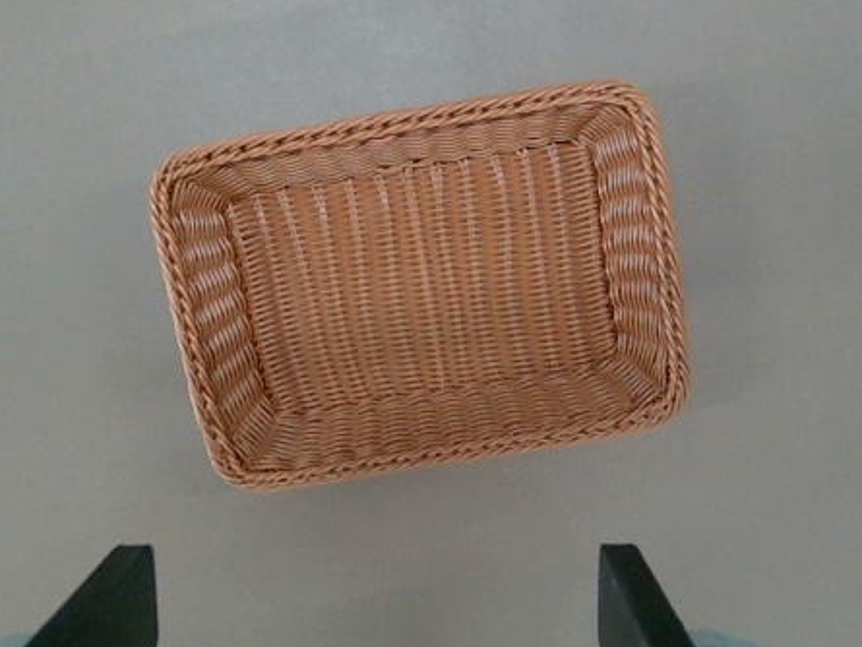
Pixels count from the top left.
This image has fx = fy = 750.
In the tool frame, the brown basket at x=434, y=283 is offset from the fingertips by 0.6 inches right, 0.9 inches up and 15.9 inches forward.
